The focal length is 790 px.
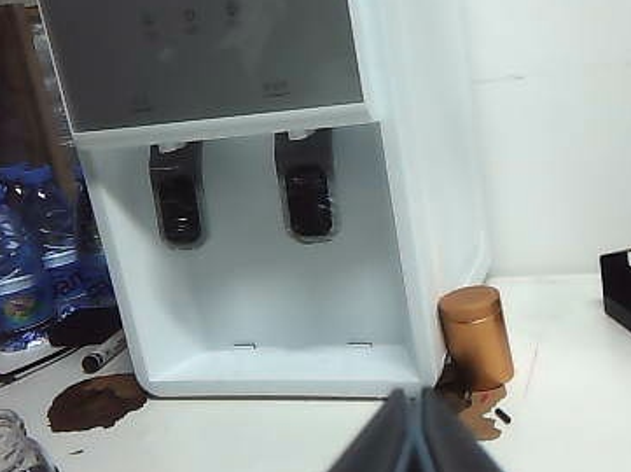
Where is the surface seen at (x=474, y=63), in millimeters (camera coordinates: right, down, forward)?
(149, -162, 732)

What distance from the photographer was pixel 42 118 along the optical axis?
2260 millimetres

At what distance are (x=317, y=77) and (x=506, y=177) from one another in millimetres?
310

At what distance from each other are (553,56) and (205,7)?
13.54 inches

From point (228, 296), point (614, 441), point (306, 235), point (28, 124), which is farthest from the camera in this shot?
point (28, 124)

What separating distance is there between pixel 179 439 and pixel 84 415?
0.358 ft

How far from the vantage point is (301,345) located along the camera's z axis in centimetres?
66.3

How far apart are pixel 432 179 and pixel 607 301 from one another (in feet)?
0.636

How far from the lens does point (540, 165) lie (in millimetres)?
745

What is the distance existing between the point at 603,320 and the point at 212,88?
369 mm

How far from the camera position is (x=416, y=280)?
21.65 inches

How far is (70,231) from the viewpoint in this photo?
89.6 cm

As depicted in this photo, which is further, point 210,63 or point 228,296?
point 228,296

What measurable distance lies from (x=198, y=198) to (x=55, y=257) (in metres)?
0.334

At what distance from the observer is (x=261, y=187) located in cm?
59.8

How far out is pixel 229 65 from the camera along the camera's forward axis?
0.534 meters

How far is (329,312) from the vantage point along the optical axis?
637mm

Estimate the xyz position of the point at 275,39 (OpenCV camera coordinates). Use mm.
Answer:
(-26, -128, 516)

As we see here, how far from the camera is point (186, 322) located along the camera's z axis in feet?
2.223

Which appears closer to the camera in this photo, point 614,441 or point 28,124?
point 614,441

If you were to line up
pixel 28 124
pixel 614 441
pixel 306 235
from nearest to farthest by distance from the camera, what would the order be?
pixel 614 441 < pixel 306 235 < pixel 28 124

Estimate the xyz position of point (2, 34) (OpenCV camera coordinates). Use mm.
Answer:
(-836, -545, 2226)
